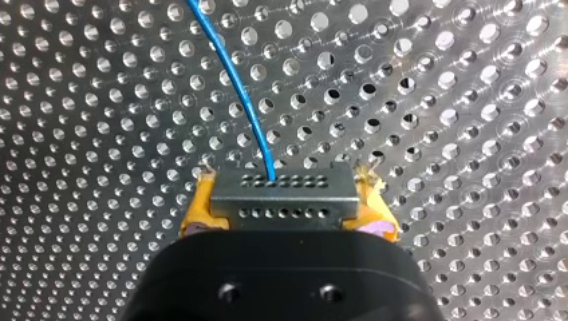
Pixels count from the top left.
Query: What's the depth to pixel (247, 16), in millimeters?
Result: ~220mm
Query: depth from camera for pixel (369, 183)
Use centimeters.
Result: ~12.8cm
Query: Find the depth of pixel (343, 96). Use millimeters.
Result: ~227mm
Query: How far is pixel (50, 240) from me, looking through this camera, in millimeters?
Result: ~348mm
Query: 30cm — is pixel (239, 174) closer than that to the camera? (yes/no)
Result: yes
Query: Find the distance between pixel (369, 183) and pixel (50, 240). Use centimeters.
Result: ~32.2cm
